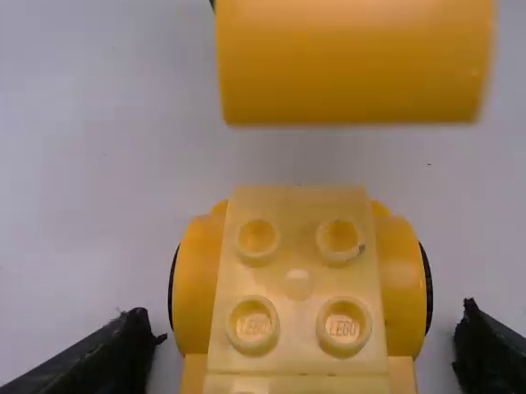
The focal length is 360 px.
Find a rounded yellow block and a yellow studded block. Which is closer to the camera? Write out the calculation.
Rounded yellow block: at (326, 48), depth ≈ 4.7 cm
Yellow studded block: at (299, 310), depth ≈ 6.9 cm
Comparison: 4.7 < 6.9
Closer: rounded yellow block
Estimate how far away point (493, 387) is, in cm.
8.1
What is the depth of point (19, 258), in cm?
11.6
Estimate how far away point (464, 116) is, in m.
0.052
